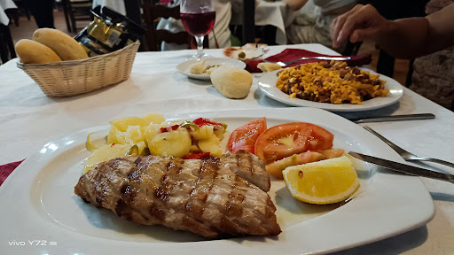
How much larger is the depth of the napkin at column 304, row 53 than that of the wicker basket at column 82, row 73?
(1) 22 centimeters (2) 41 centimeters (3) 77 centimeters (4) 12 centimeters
1
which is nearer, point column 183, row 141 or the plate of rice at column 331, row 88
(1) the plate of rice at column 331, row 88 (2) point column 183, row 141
2
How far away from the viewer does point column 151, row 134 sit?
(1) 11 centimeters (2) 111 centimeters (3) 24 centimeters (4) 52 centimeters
4
